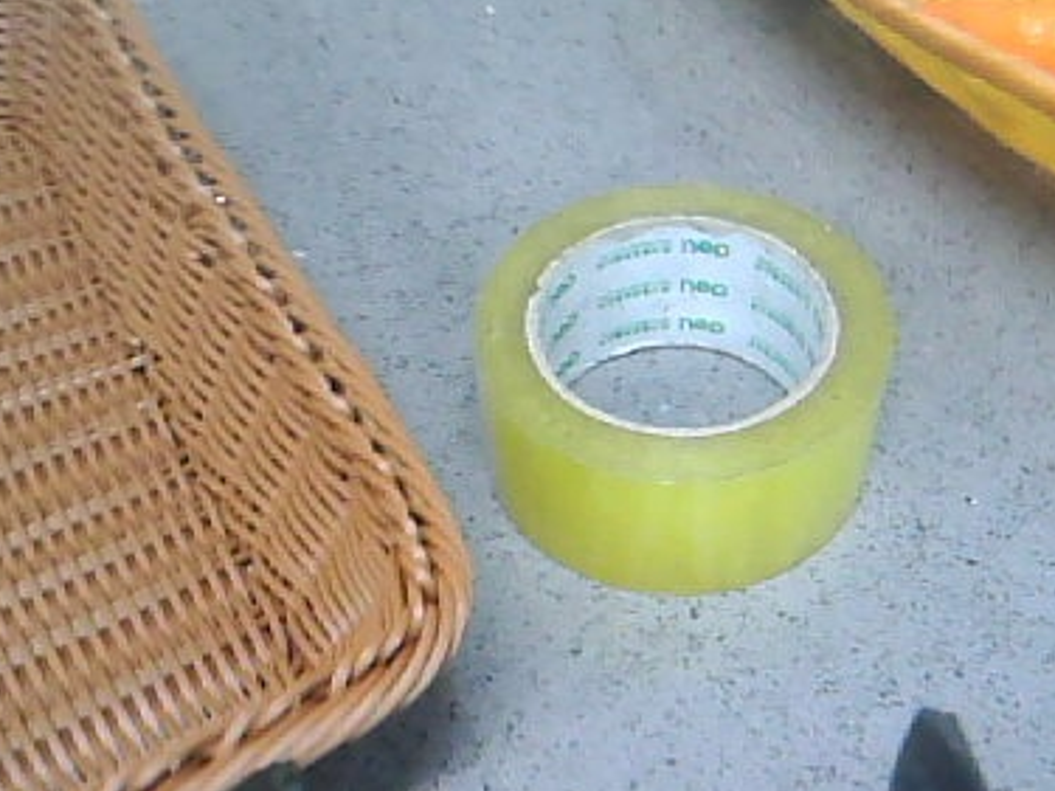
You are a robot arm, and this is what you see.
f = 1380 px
Prompt: After the wrist spins the camera 360 degrees about its viewing axis, where does the brown basket seen at 97,539 appear, left or right?
Response: Left.

Prompt: If only the left half of the picture were blacked out, would the brown basket seen at 97,539 be mostly blacked out too?
Response: Yes.

